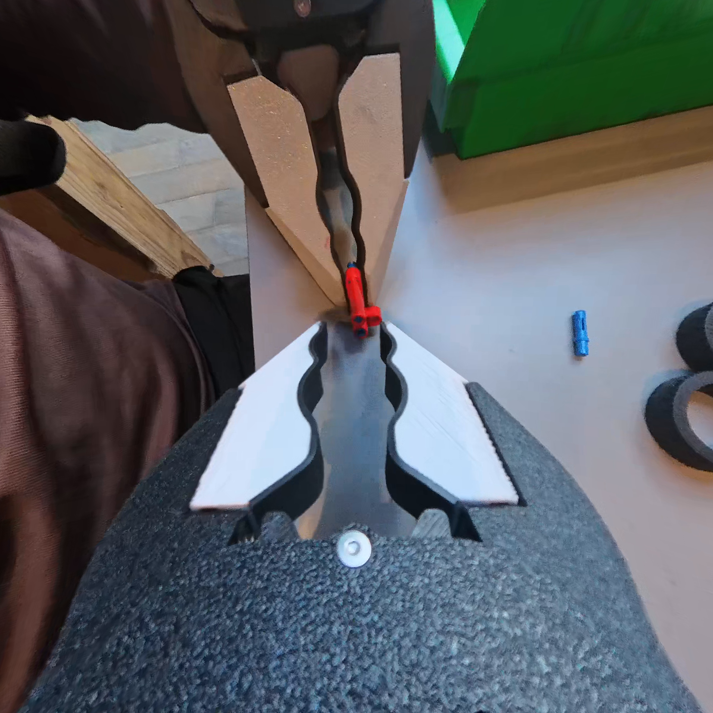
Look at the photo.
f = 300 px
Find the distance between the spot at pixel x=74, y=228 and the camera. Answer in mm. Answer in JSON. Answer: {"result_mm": 522}
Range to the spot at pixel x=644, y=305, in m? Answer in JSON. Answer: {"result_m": 0.156}
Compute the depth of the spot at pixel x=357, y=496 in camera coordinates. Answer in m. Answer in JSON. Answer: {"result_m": 0.144}
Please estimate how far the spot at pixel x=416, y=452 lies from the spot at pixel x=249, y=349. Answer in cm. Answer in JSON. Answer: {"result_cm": 25.3}
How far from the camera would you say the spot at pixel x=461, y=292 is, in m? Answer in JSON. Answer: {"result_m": 0.169}
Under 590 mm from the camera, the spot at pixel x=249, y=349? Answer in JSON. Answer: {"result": true}
